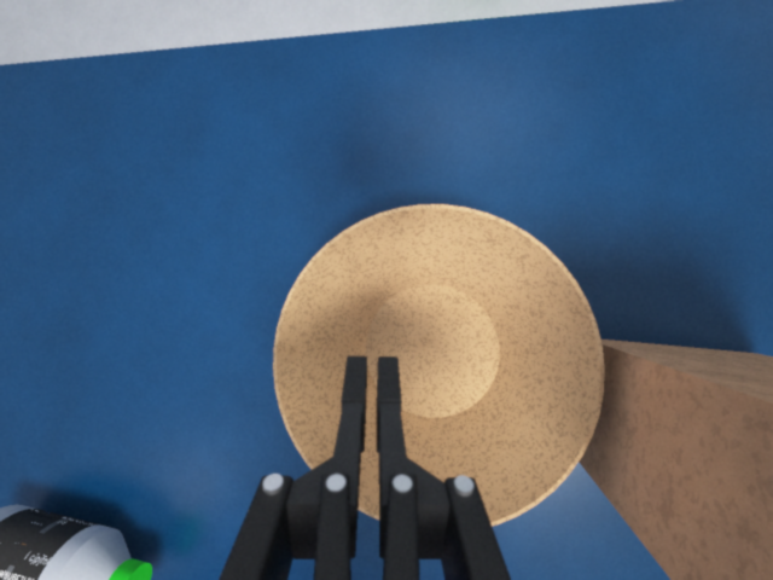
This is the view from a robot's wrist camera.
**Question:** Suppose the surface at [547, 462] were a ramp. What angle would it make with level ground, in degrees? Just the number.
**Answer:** 57

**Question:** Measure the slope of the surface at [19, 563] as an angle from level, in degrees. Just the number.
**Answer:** 40

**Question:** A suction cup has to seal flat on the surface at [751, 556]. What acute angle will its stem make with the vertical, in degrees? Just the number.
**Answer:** 90

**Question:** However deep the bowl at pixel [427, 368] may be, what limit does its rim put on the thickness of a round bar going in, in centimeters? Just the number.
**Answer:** 16.8

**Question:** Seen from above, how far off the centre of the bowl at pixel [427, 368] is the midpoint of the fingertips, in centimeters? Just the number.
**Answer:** 2.0

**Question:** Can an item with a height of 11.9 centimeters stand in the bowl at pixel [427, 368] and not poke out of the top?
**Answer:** Nope

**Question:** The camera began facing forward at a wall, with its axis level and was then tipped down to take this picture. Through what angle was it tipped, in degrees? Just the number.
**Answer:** 81

